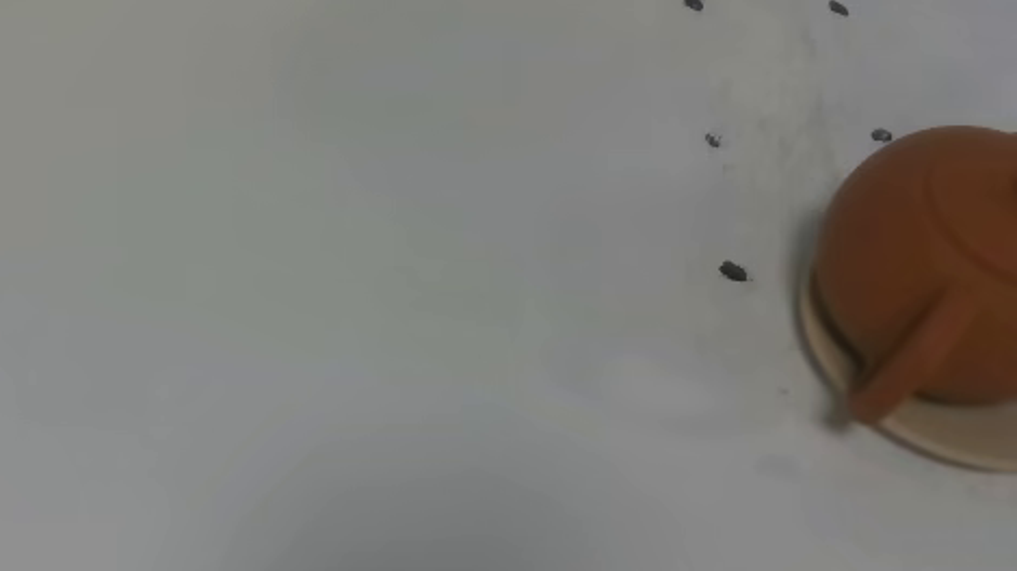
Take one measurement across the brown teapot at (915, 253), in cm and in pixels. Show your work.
Real size ~ 8.4 cm
Opposite edges: (915, 135), (915, 394)
Size in pixels = 394 - 135 = 259 px
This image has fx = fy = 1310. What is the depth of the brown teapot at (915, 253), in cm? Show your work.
Distance = focal length * real size / size in pixels = 1310 * 8.4 / 259 = 42.5 cm
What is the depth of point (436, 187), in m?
0.493
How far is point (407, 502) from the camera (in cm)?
41.1
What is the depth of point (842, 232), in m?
0.427
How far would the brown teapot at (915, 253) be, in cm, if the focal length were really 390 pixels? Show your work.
Distance = focal length * real size / size in pixels = 390 * 8.4 / 259 = 12.6 cm
